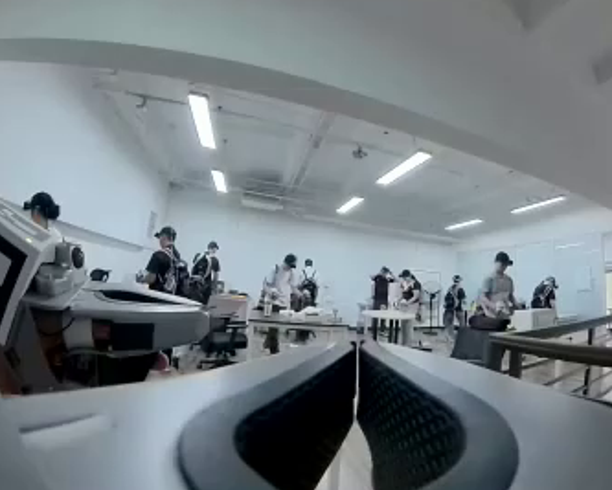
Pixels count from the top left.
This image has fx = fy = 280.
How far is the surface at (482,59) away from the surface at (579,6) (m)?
1.59
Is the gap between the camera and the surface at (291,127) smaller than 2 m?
No
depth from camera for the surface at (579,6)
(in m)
1.24
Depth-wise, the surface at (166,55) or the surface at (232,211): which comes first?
surface at (166,55)
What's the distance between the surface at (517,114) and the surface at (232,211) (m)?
5.72
